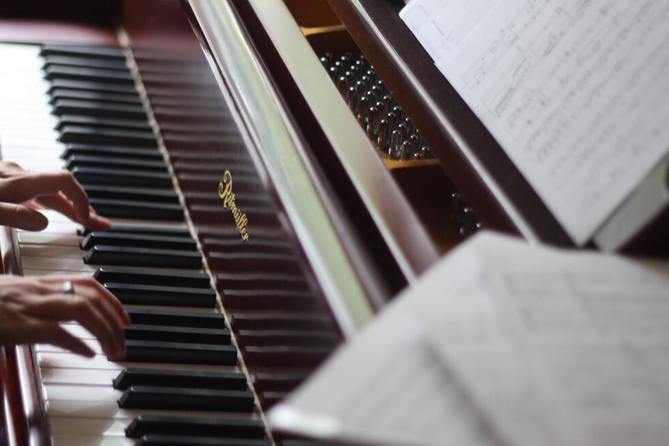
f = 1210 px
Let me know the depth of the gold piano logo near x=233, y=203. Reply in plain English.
The image puts the gold piano logo near x=233, y=203 at a depth of 90.6 centimetres.
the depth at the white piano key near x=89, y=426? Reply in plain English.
Seen from the camera, the white piano key near x=89, y=426 lies at a depth of 80.9 centimetres.
